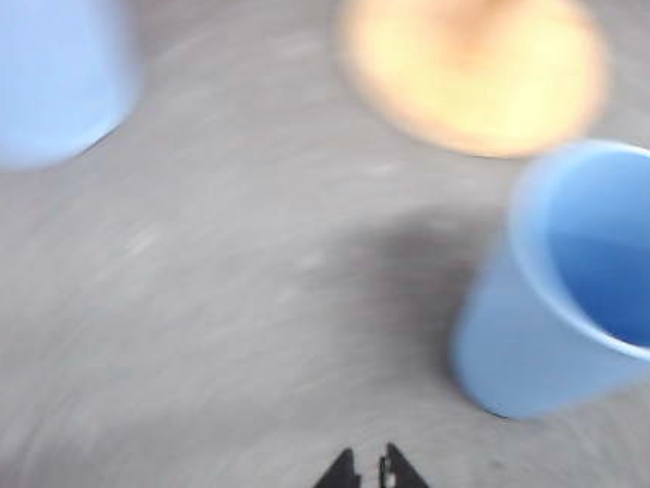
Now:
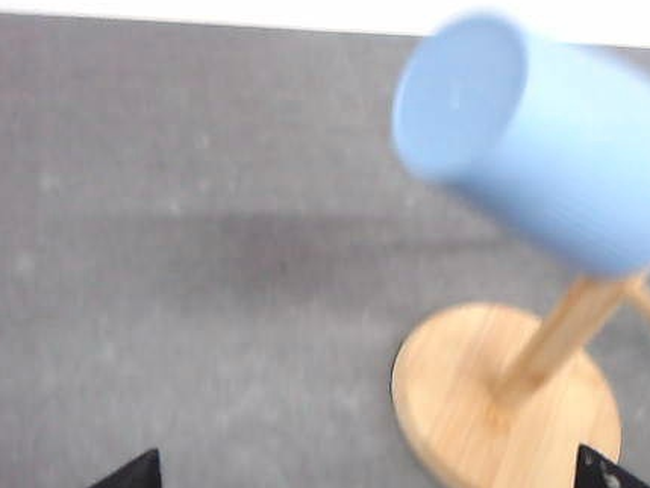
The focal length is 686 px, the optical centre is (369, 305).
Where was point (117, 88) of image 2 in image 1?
out of view
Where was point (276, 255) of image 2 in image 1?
out of view
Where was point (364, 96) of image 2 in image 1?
out of view
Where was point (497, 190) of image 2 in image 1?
out of view
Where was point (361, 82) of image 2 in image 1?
out of view
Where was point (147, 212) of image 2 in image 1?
out of view
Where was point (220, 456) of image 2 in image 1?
[146, 100]
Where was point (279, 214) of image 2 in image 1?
out of view
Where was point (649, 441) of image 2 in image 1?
[627, 87]
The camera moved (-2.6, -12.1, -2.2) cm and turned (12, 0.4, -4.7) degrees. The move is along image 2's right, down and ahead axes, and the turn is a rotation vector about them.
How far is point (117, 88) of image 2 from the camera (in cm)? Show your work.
Same point in image 1: out of view, so can't triangulate
Depth ≈ 53.7 cm
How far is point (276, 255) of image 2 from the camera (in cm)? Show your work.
Same point in image 1: out of view, so can't triangulate
Depth ≈ 47.7 cm
